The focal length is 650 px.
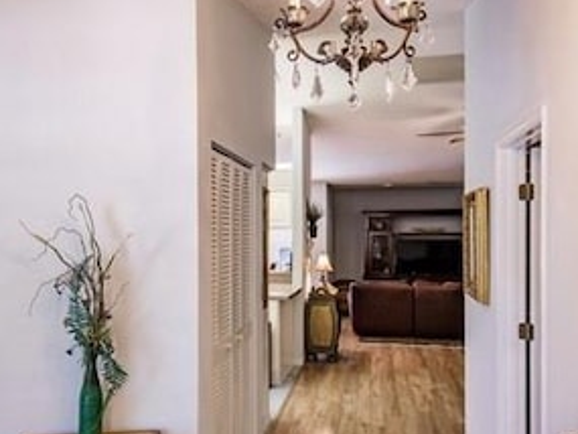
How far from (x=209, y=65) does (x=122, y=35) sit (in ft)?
1.54

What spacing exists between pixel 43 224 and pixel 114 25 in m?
0.94

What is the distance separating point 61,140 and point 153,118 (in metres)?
0.42

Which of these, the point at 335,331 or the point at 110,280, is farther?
the point at 335,331

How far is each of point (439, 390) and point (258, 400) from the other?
2.76m

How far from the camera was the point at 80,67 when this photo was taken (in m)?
2.83

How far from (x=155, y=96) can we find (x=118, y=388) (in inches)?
52.0

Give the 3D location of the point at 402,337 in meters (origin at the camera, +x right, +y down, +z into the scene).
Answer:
(1.64, 1.79, 9.86)

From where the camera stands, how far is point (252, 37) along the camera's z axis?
4093 mm

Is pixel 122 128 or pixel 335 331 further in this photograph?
pixel 335 331

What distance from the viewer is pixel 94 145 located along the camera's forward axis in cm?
283

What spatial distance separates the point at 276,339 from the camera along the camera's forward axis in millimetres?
6630

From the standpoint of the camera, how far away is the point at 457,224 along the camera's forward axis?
594 inches

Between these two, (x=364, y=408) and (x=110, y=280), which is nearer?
(x=110, y=280)

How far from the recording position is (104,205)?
2.84m

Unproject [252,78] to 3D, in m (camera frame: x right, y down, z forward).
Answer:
(-0.25, -0.88, 4.17)

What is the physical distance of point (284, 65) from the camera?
5.47 meters

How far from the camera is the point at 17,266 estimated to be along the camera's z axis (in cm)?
273

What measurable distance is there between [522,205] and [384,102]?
3486 mm

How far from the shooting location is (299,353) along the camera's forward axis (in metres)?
7.57

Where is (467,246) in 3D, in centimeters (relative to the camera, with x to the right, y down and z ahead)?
(113, 20, 438)

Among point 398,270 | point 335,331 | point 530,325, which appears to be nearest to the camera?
point 530,325

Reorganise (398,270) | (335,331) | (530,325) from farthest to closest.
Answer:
(398,270)
(335,331)
(530,325)
